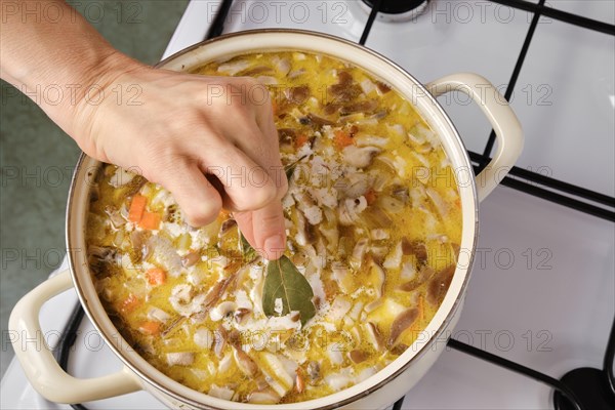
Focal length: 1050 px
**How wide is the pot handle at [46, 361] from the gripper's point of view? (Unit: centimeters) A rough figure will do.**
Approximately 7 cm

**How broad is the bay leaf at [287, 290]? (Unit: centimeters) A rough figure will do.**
Approximately 3 cm

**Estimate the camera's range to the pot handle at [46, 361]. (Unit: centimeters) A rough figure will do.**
Approximately 62 cm

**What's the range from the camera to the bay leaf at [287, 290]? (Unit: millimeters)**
Approximately 616 mm

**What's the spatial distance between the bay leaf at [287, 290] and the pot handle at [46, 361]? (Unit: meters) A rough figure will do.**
Approximately 0.15 m

